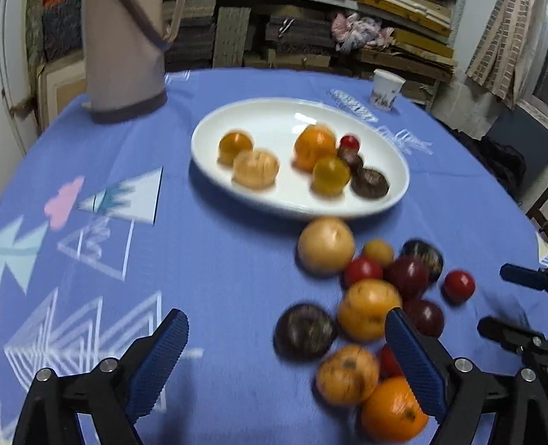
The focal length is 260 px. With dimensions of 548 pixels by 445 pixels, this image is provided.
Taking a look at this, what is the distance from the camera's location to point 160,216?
23.7 centimetres

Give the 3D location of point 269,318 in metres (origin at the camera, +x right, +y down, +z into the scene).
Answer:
(-0.004, 0.069, 0.180)

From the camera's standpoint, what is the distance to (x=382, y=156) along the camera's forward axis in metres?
0.324

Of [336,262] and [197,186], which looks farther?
[197,186]

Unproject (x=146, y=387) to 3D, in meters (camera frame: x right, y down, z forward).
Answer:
(-0.045, 0.055, 0.068)

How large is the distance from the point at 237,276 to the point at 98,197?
19.1 centimetres

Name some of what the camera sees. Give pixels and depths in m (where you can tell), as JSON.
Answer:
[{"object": "orange", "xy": [393, 413], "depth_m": 0.107}, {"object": "paper cup", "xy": [386, 89], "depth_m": 0.486}, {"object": "white oval plate", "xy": [244, 120], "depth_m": 0.350}, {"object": "tall beige thermos jug", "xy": [125, 35]}]

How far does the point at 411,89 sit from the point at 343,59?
0.477 m

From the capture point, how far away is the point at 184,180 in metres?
0.277

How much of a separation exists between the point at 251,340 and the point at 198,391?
2.05 inches

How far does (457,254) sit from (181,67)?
145.7 cm

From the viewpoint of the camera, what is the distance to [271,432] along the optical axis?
12.3cm

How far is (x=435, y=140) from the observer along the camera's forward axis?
456 mm

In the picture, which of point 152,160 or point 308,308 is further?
point 152,160

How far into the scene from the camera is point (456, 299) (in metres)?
0.190

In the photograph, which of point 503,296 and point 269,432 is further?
point 503,296

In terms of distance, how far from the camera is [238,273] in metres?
0.204

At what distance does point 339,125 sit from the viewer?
373 mm
